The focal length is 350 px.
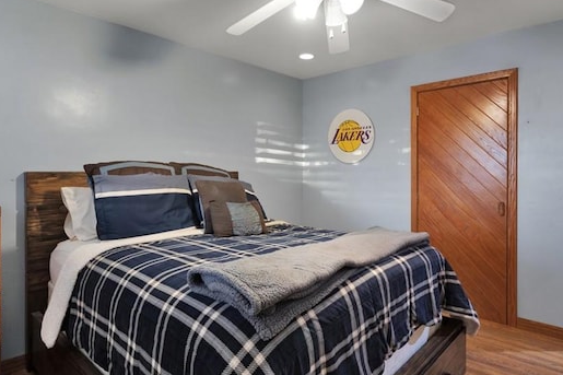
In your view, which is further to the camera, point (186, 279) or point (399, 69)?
point (399, 69)

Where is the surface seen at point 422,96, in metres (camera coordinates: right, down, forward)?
(1.33, -0.85, 3.21)

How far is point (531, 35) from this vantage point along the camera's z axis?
2572 millimetres

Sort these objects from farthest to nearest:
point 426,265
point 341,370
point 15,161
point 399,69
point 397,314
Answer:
point 399,69 > point 15,161 > point 426,265 > point 397,314 > point 341,370

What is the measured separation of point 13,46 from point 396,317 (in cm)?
270

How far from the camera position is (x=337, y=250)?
152 cm

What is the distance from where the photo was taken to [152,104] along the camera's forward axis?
2922 mm

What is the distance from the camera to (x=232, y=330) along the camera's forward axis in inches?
41.2

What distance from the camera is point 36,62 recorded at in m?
2.35

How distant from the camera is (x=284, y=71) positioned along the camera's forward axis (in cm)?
388

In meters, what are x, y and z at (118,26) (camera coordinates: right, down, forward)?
(-1.23, -1.22, 2.71)

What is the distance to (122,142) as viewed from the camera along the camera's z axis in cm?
277

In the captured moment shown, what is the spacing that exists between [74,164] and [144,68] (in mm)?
923

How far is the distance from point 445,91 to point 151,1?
2.47 meters

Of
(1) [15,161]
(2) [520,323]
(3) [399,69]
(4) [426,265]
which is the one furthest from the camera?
(3) [399,69]

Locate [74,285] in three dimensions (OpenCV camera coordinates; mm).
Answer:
(-1015, 482, 1834)

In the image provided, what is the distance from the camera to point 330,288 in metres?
1.28

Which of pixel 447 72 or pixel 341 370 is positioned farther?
pixel 447 72

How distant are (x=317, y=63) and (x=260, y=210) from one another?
1852 millimetres

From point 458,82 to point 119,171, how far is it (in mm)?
2809

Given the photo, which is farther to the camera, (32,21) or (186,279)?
(32,21)

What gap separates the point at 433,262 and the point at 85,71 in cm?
261

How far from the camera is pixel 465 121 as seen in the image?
2.96 m
